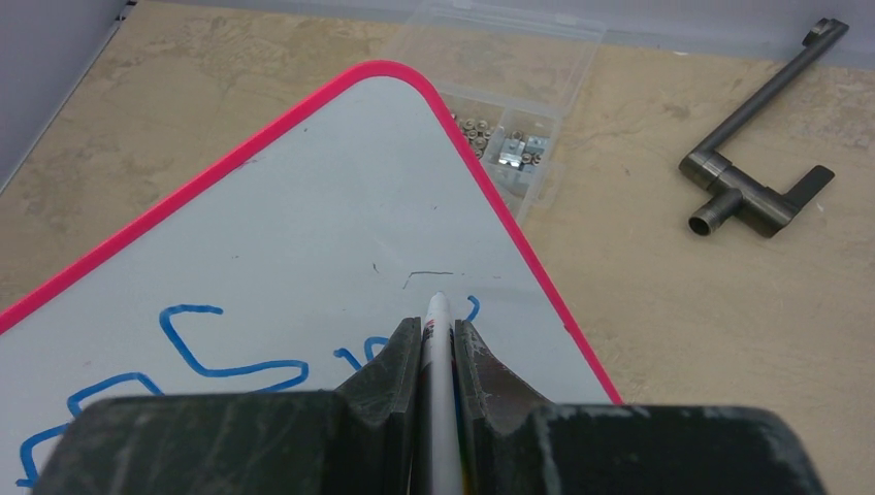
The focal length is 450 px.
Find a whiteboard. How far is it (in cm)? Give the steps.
Pixel: (247, 293)
Edges: (15, 305), (517, 228)
Size in pixels = √((517 − 15)² + (305 − 228)²) = 508 px
Physical size ≈ 19.3 cm
Depth = focal length × physical size / size in pixels = 450 × 19.3 / 508 = 17.1 cm
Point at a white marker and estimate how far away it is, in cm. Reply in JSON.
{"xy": [439, 404], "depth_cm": 9.5}
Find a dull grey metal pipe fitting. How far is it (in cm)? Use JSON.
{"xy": [764, 208], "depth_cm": 33.0}
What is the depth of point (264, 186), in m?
0.169
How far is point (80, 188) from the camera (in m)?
0.500
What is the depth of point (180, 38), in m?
0.562
